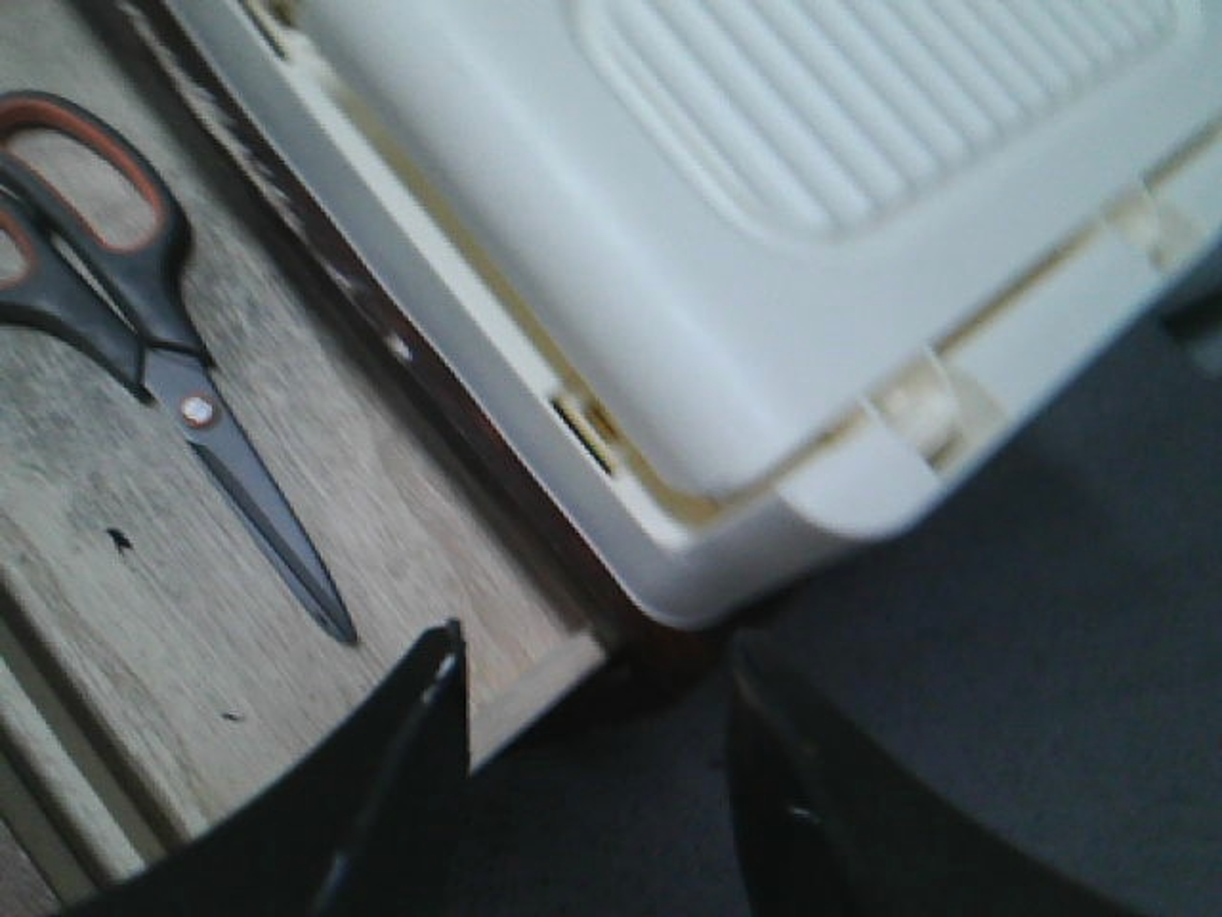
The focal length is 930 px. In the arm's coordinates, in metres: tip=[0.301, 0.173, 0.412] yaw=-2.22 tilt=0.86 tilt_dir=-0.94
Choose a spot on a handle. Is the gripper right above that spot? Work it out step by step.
Handle: at (142, 272)
Spot straight below the gripper: (447, 804)
Gap right in the image ≈ -0.093 m
Gap up in the image ≈ 0.132 m
Image right, in the arm's axes = (cos(yaw), sin(yaw)) = (cos(-2.22), sin(-2.22)) = (-0.605, -0.797)
Image up, in the arm's axes = (-sin(yaw), cos(yaw)) = (0.797, -0.605)
Move = gap right * image right + gap up * image up = -0.093 * (-0.605, -0.797) + 0.132 * (0.797, -0.605) = (0.161, -0.006) m
Goal = tip + move = (0.301, 0.173) + (0.161, -0.006) = (0.462, 0.167) m
Length of the move = sqrt(0.161^2 + (-0.006)^2) = 0.161 m
Lined up (within 0.02 m)? 0.161 >= 0.02, so no
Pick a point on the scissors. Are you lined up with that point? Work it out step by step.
Scissors: at (155, 352)
Spot straight below the gripper: (447, 804)
Gap right in the image ≈ -0.087 m
Gap up in the image ≈ 0.113 m
Image right, in the arm's axes = (cos(yaw), sin(yaw)) = (cos(-2.22), sin(-2.22)) = (-0.605, -0.797)
Image up, in the arm's axes = (-sin(yaw), cos(yaw)) = (0.797, -0.605)
Move = gap right * image right + gap up * image up = -0.087 * (-0.605, -0.797) + 0.113 * (0.797, -0.605) = (0.143, 0.001) m
Goal = tip + move = (0.301, 0.173) + (0.143, 0.001) = (0.444, 0.174) m
Length of the move = sqrt(0.143^2 + 0.001^2) = 0.143 m
Lined up (within 0.02 m)? 0.143 >= 0.02, so no
